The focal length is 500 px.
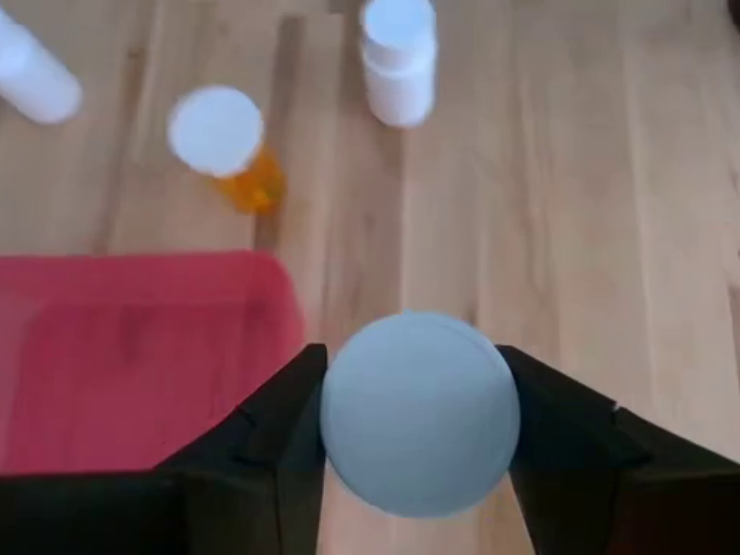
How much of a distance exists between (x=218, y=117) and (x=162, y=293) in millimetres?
101

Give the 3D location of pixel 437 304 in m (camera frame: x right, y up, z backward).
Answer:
(0.038, -0.015, -0.281)

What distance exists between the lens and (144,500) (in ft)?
0.110

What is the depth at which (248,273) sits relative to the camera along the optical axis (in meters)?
0.246

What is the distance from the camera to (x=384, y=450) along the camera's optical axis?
0.267 ft

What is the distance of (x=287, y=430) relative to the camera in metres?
0.067

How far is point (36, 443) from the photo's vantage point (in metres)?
0.276

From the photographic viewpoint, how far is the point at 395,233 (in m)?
0.295

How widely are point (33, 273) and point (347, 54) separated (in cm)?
23.0

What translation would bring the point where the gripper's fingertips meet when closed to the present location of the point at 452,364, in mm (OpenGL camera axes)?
(3, 5, 24)

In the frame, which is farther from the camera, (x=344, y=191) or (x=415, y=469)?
(x=344, y=191)

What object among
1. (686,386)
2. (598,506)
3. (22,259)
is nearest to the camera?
(598,506)

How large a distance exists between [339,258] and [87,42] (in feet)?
0.832

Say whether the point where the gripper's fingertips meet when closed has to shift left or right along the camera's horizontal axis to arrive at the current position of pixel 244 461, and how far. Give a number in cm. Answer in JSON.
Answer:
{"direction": "left", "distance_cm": 2.6}

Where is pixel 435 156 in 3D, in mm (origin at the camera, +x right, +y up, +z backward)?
(41, 75, -308)

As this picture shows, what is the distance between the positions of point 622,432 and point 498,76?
11.84 inches

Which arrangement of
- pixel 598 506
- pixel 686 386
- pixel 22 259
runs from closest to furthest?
pixel 598 506 → pixel 22 259 → pixel 686 386

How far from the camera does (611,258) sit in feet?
0.921

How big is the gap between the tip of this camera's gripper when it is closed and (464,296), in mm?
178

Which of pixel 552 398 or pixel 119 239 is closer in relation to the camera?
pixel 552 398

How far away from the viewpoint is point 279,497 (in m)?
0.061

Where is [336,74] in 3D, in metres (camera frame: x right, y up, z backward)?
(-0.022, 0.135, -0.331)

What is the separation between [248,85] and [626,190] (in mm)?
249

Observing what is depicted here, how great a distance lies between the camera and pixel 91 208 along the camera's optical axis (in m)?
0.316

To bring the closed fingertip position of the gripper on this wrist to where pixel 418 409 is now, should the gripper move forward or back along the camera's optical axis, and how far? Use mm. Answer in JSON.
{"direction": "back", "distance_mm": 26}

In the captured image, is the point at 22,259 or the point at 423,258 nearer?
the point at 22,259

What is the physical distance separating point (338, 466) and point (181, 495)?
5.0 cm
